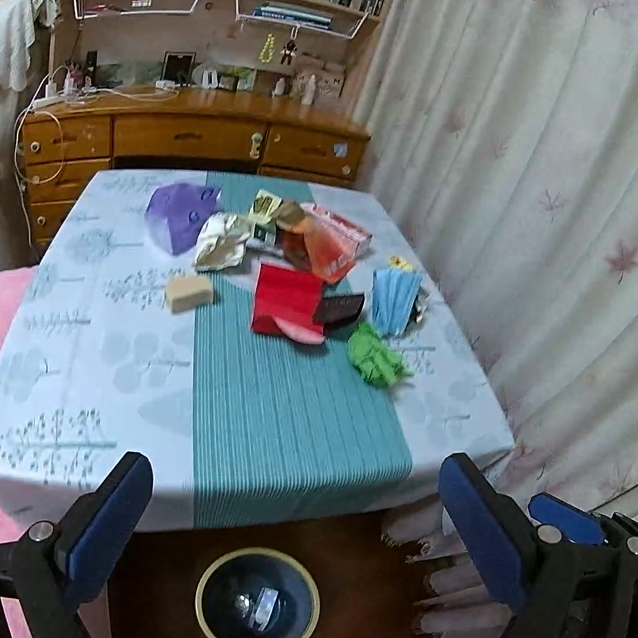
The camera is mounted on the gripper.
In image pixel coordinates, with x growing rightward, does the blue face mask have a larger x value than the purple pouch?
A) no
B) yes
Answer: B
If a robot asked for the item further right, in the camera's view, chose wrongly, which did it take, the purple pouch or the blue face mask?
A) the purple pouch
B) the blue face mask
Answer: A
